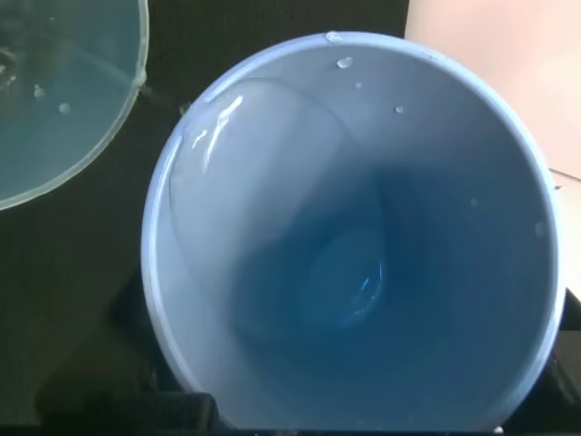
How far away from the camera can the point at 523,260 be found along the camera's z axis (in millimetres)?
80

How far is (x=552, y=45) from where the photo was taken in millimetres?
339

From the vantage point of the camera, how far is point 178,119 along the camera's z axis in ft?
0.737

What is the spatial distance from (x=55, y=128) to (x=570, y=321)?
125 mm

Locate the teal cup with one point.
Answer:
(5, 108)

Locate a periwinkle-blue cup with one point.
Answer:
(356,244)

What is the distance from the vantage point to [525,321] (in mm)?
77

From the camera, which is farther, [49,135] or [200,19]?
[200,19]

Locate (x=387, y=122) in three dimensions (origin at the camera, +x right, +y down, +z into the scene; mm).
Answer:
(24, -23, 95)

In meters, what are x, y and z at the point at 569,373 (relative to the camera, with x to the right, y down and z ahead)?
(0.050, 0.028, 0.068)

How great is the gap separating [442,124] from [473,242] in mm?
31

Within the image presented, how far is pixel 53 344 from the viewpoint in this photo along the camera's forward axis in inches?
8.92

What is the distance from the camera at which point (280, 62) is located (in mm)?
75

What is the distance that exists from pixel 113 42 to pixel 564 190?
0.428 m

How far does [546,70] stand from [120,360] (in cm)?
41.7

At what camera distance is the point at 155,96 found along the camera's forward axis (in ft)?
0.682

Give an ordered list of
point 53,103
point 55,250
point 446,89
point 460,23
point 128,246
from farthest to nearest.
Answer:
1. point 460,23
2. point 128,246
3. point 55,250
4. point 53,103
5. point 446,89

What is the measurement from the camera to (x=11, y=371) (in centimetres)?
21.3

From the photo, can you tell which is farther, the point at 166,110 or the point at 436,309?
the point at 166,110

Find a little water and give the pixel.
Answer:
[343,291]
